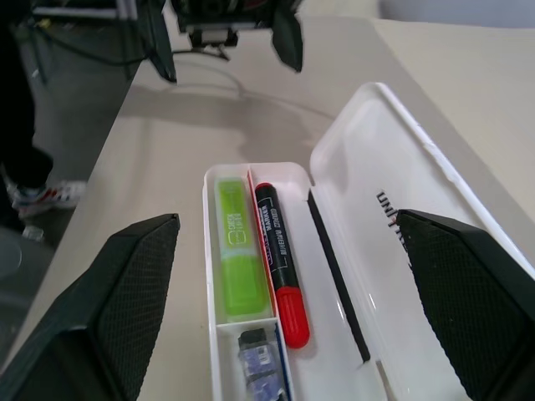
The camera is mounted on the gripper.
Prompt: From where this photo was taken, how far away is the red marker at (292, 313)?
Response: 7.7 inches

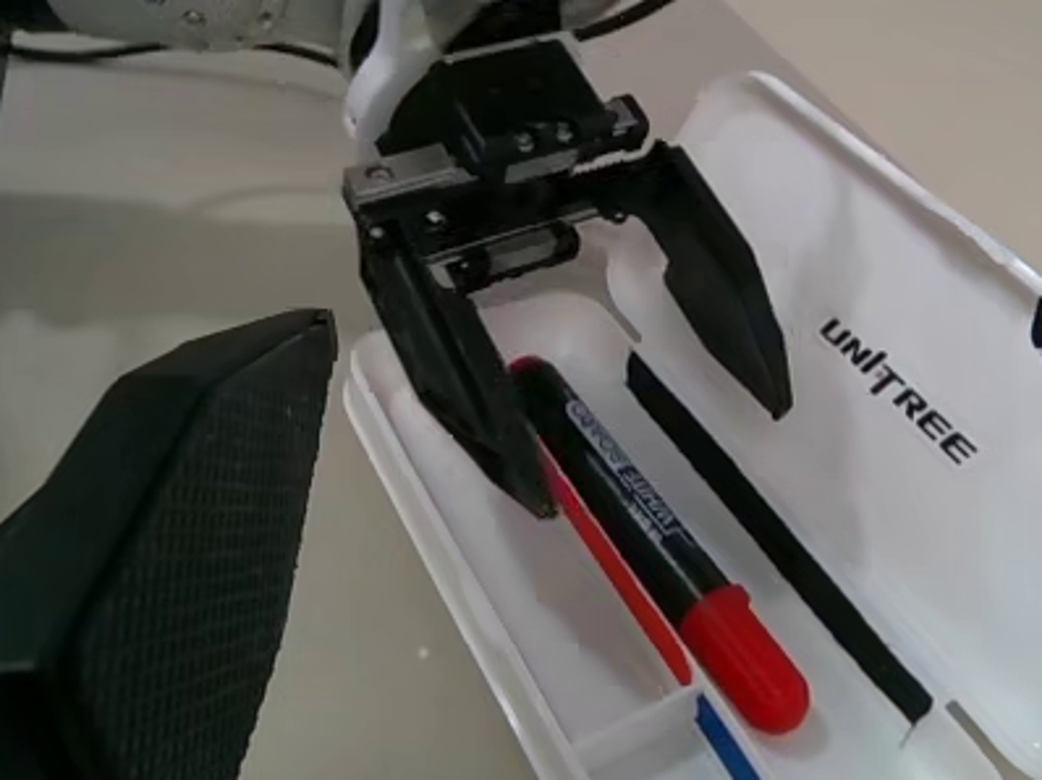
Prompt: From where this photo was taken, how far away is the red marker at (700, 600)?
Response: 9.9 inches

